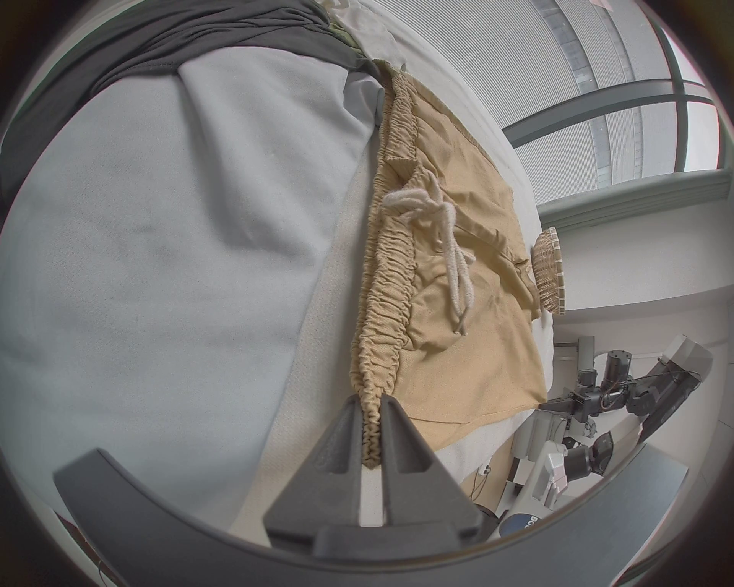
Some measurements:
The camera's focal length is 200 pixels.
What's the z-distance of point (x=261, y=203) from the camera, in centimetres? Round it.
Somewhere near 8cm.
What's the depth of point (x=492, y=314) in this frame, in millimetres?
Point (x=492, y=314) sits about 229mm away.
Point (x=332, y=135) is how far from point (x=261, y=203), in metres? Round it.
I'd say 0.08m.
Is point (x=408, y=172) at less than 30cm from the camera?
Yep.
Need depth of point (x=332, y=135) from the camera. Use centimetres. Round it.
Depth: 11cm.
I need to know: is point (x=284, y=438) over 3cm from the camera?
Yep.
